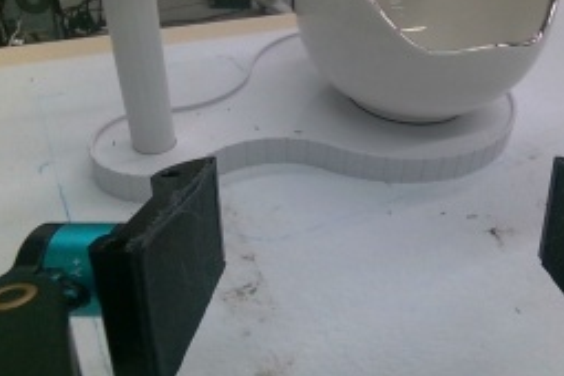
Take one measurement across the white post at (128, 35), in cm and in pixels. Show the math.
Actual span ~ 1.8 cm
Edges: (112, 38), (158, 30)
Span in the image = sqrt((158 - 112)**2 + (38 - 30)**2) = 47 px
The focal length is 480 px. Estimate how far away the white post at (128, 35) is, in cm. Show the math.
Depth = focal length * actual span / span in the image = 480 * 1.8 / 47 = 18.4 cm
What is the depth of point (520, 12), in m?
0.26
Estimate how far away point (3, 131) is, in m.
0.25
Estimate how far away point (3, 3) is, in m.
1.32
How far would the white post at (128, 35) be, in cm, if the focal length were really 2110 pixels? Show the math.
Depth = focal length * actual span / span in the image = 2110 * 1.8 / 47 = 80.8 cm
